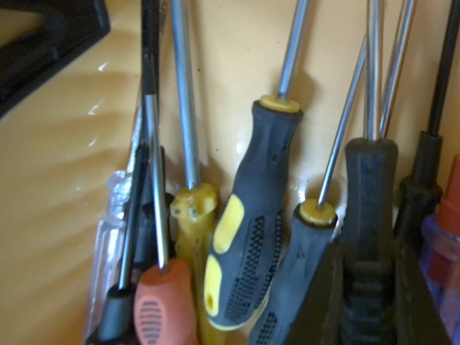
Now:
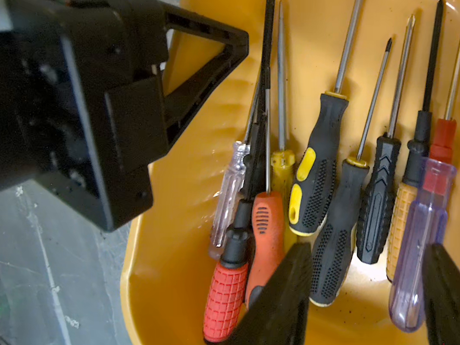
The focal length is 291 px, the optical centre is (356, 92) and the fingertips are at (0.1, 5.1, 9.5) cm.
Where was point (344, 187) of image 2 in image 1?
[296, 257]
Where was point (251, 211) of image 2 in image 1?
[132, 309]
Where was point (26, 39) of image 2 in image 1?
out of view
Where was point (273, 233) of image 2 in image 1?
[173, 339]
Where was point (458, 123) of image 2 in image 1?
out of view
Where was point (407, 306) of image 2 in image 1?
out of view
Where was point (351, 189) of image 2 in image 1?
[306, 260]
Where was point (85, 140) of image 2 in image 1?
out of view
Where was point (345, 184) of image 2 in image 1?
[298, 252]
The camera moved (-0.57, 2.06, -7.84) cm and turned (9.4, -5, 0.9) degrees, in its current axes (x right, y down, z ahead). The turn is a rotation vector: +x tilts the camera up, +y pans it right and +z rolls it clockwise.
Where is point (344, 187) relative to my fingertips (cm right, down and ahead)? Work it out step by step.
Match in image 1: (296, 257)
Lens distortion: small
With the camera's turn undone = (296, 257) rotated by (-9.4, 5, -0.9) degrees = (320, 325)
Disparity in y = 325 - 187 = 138 px
Pixels from centre = 325 - 92 = 233 px
Depth = (focal length × move down - pixels from centre × move ahead) / disparity = (291 × 2.06 - 233 × (-7.84)) / 138 = (599.46 - (-1826.72)) / 138 = 2426.18 / 138 = 17.6 cm
Right of the camera ≈ -0.7 cm
Down from the camera ≈ 5.3 cm
From the fingertips = (right, down, depth) - fingertips = (-0.7, 5.3, 17.6) - (0.1, 5.1, 9.5) = (-0.8, 0.2, 8.1) cm
If I closed now, would that point be between the fingertips? no
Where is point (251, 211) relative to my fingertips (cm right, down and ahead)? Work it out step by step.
Match in image 1: (132, 309)
Lens distortion: small
With the camera's turn undone = (132, 309) rotated by (-9.4, 5, -0.9) degrees = (145, 380)
Disparity in y = 380 - 211 = 169 px
Pixels from centre = 380 - 92 = 288 px
Depth = (focal length × move down - pixels from centre × move ahead) / disparity = (291 × 2.06 - 288 × (-7.84)) / 169 = (599.46 - (-2257.92)) / 169 = 2857.38 / 169 = 16.9 cm
Right of the camera ≈ -6.1 cm
Down from the camera ≈ 6.5 cm
From the fingertips = (right, down, depth) - fingertips = (-6.1, 6.5, 16.9) - (0.1, 5.1, 9.5) = (-6.2, 1.4, 7.4) cm
If I closed now, would that point be between the fingertips? no
